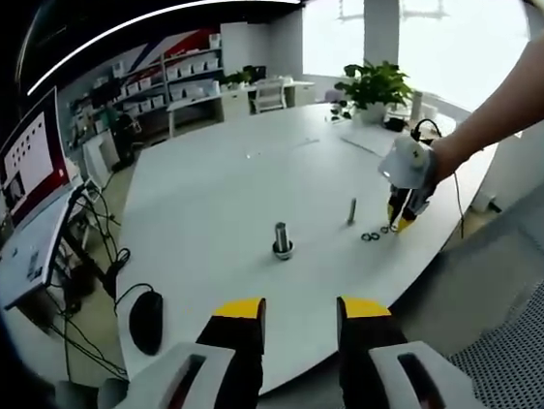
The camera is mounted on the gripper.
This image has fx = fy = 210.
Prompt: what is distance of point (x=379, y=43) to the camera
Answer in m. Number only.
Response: 2.000

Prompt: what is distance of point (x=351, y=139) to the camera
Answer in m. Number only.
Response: 0.760

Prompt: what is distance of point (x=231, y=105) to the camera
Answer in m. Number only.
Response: 2.832

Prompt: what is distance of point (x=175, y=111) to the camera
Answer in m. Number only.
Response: 4.404

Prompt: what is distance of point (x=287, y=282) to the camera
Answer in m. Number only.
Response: 0.311

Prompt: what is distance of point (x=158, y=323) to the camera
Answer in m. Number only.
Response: 0.249

